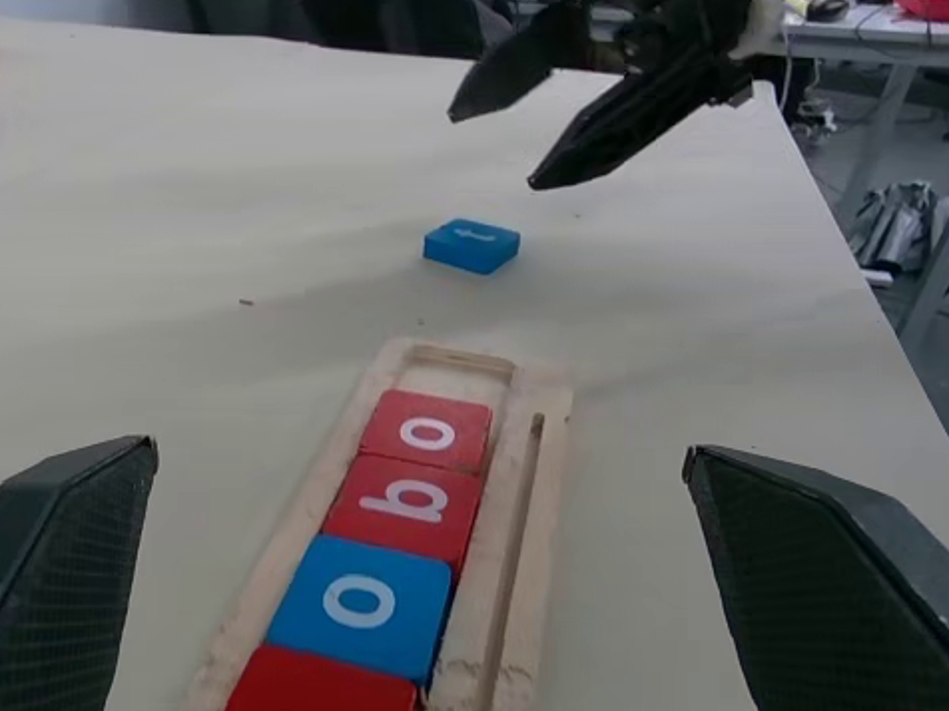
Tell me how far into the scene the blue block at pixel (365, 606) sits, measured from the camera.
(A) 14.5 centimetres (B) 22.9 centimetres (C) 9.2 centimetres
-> (A) 14.5 centimetres
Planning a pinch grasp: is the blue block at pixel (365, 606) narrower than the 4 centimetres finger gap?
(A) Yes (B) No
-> (A) Yes
